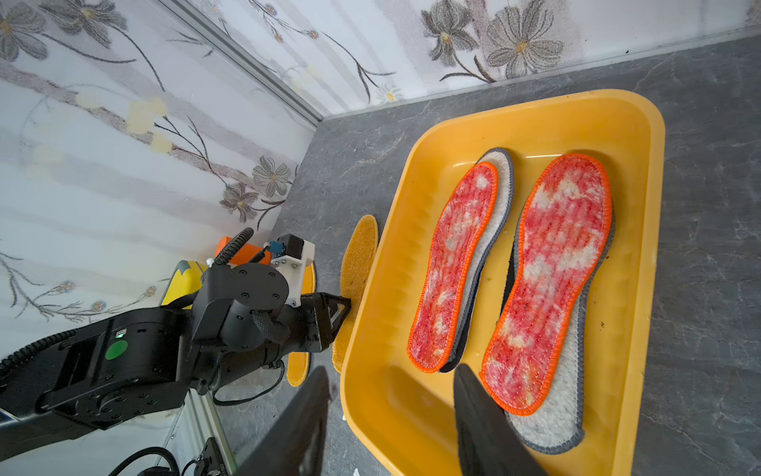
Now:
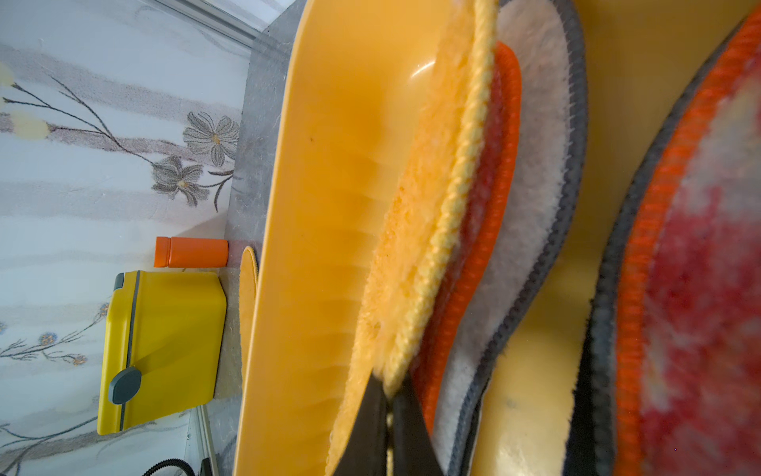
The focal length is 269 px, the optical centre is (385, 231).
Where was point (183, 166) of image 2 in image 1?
[246, 191]
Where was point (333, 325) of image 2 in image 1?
[404, 267]
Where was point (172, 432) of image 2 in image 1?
[154, 431]
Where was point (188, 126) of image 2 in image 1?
[258, 165]
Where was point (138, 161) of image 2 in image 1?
[218, 181]
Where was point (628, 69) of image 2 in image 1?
[525, 177]
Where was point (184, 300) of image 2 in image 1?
hidden
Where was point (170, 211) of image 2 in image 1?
[225, 222]
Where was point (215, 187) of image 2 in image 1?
[262, 211]
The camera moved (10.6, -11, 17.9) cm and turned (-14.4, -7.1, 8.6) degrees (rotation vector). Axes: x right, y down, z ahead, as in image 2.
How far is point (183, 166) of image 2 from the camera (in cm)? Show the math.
Match in image 1: (246, 191)
Lens distortion: small
With the camera's turn undone = (246, 191) rotated by (14.4, 7.1, -8.6) degrees = (270, 142)
Shift in x = 270 - 183 = 87 px
Pixels from centre = 270 - 385 = -115 px
Depth = (focal length * move right - pixels from centre * move ahead) / shift = (269 * 10.6 - (-115) * 17.9) / 87 = (2851.4 - (-2058.5)) / 87 = 4909.9 / 87 = 56.4 cm
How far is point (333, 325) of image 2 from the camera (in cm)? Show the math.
Match in image 1: (404, 267)
Lens distortion: small
With the camera's turn undone = (404, 267) rotated by (14.4, 7.1, -8.6) degrees = (438, 193)
Shift in y = 193 - 325 = -132 px
Pixels from centre = 193 - 231 = -38 px
Depth = (focal length * move down - pixels from centre * move ahead) / shift = (269 * (-11) - (-38) * 17.9) / (-132) = (-2959 - (-680.2)) / (-132) = -2278.8 / (-132) = 17.3 cm
